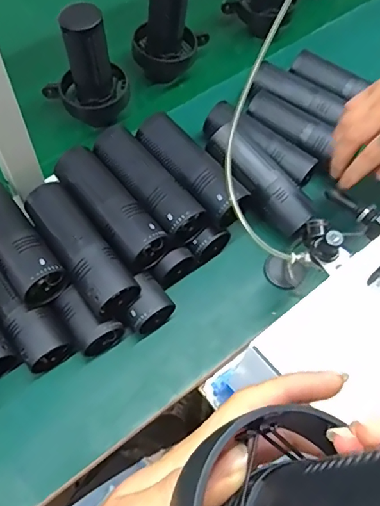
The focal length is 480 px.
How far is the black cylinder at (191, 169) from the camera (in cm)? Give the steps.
Endpoints: (144, 121), (235, 218)
Physical size: about 16.0 cm
Size in pixels = sqrt((235 - 144)^2 + (218 - 121)^2) = 133 px
Distance from the camera = focal length * physical size / size in pixels = 480 * 16.0 / 133 = 57.7 cm
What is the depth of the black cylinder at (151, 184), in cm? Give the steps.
Endpoints: (102, 132), (196, 233)
Physical size: about 16.5 cm
Size in pixels = sqrt((196 - 102)^2 + (233 - 132)^2) = 138 px
Distance from the camera = focal length * physical size / size in pixels = 480 * 16.5 / 138 = 57.4 cm
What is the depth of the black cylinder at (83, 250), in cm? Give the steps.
Endpoints: (34, 190), (125, 311)
Physical size: about 16.7 cm
Size in pixels = sqrt((125 - 34)^2 + (311 - 190)^2) = 151 px
Distance from the camera = focal length * physical size / size in pixels = 480 * 16.7 / 151 = 53.1 cm
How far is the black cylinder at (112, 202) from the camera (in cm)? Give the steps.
Endpoints: (67, 151), (157, 262)
Physical size: about 16.6 cm
Size in pixels = sqrt((157 - 67)^2 + (262 - 151)^2) = 143 px
Distance from the camera = focal length * physical size / size in pixels = 480 * 16.6 / 143 = 55.7 cm
